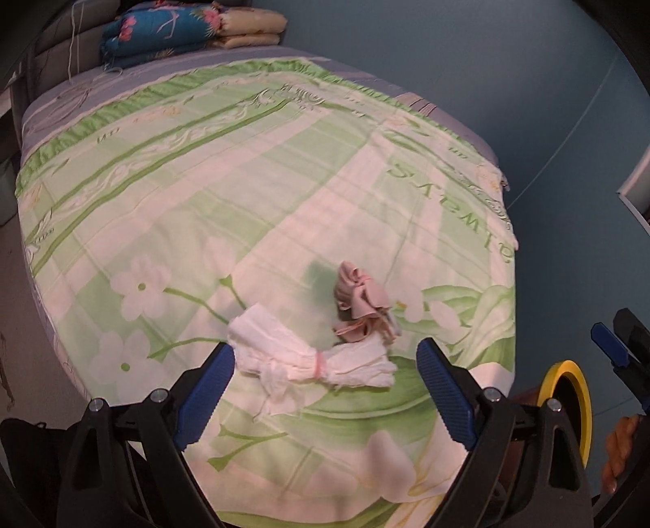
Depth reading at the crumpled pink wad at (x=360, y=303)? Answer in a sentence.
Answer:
The photo places the crumpled pink wad at (x=360, y=303) at a depth of 0.207 metres.
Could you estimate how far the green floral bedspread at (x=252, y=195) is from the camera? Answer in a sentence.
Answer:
Along the camera's viewing axis, the green floral bedspread at (x=252, y=195) is 0.310 metres out.
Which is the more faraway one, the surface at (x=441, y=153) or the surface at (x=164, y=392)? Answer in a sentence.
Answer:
When the surface at (x=441, y=153) and the surface at (x=164, y=392) are compared by camera distance, the farther is the surface at (x=441, y=153).
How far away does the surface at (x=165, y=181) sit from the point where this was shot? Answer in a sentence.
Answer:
In this image, the depth of the surface at (x=165, y=181) is roughly 0.280 metres.
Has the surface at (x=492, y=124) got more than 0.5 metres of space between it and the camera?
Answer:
yes
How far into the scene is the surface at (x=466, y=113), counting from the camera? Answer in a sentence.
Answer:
The photo places the surface at (x=466, y=113) at a depth of 1.118 metres.
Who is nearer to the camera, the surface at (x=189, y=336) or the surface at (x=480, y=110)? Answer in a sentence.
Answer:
Of the surface at (x=189, y=336) and the surface at (x=480, y=110), the lower depth value goes to the surface at (x=189, y=336).
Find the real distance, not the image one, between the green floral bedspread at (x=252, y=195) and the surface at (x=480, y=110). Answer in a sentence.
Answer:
The estimated distance from the surface at (x=480, y=110) to the green floral bedspread at (x=252, y=195) is 1.570 metres.
